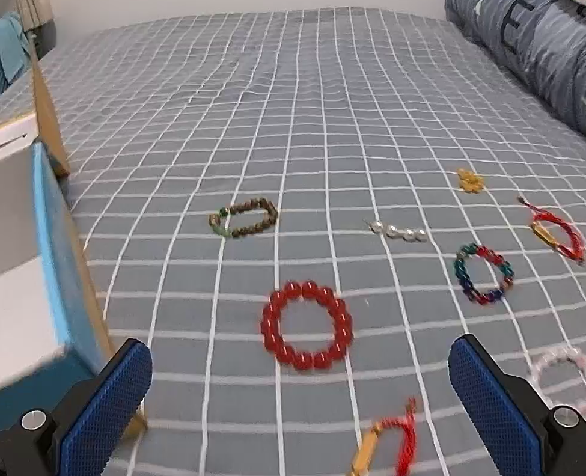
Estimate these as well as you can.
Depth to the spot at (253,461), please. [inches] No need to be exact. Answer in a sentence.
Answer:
Relative to the camera, the spot at (253,461) sits at a depth of 8 in.
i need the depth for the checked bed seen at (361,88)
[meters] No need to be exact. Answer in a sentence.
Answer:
The distance between the lens and the checked bed seen at (361,88) is 0.68 m.
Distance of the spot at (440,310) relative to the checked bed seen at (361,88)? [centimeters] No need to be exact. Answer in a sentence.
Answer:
A string stretched from the checked bed seen at (361,88) to the spot at (440,310) would measure 54 cm.
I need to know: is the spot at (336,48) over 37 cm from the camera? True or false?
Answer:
true
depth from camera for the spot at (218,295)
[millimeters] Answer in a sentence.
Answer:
The z-distance from the camera to the spot at (218,295) is 293 mm.
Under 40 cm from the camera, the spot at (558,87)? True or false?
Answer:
false
